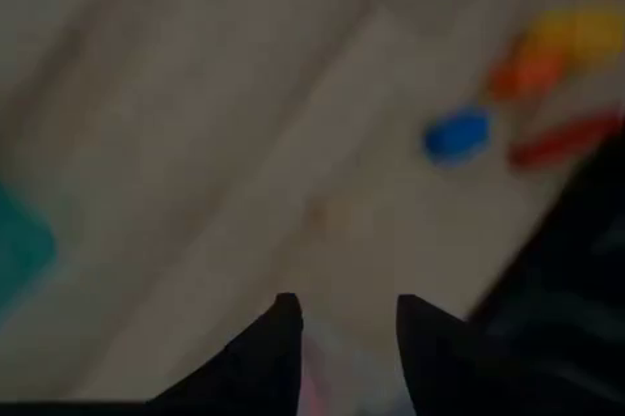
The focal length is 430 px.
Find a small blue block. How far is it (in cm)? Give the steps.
Position in the image: (457, 135)
Edge pixels: (427, 151), (487, 126)
Span in the image = √((487 - 427)² + (151 - 126)²) = 65 px
Real span ≈ 4.2 cm
Distance = focal length · real span / span in the image = 430 · 4.2 / 65 = 27.8 cm
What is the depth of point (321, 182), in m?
0.30
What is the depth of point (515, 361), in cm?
6.8
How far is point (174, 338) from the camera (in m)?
0.30
